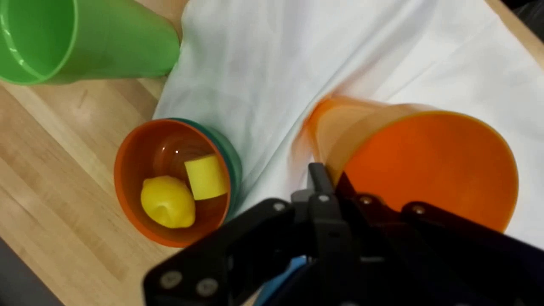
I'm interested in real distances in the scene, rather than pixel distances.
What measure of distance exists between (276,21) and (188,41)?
95 millimetres

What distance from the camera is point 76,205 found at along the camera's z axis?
0.388 m

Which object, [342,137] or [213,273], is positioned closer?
[213,273]

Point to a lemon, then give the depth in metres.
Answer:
[168,202], 0.292 metres

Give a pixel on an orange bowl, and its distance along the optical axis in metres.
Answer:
(168, 151), 0.334 metres

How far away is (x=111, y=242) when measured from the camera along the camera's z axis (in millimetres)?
387

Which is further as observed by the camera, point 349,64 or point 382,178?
point 349,64

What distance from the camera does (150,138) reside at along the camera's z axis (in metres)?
0.309

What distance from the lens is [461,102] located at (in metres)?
0.275

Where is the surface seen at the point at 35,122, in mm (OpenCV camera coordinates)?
(-288, -37, 379)

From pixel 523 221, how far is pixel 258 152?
0.254m

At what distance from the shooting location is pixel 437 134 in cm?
17.9

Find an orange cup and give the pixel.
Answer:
(429, 166)

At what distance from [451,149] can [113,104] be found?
1.108 feet

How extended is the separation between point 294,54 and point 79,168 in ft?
0.949

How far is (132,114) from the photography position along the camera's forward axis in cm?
35.1

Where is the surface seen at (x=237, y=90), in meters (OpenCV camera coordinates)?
(-0.035, -0.063, 0.313)

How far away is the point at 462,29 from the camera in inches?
10.35

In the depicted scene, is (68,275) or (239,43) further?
(68,275)

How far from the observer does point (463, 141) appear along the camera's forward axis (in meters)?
0.163
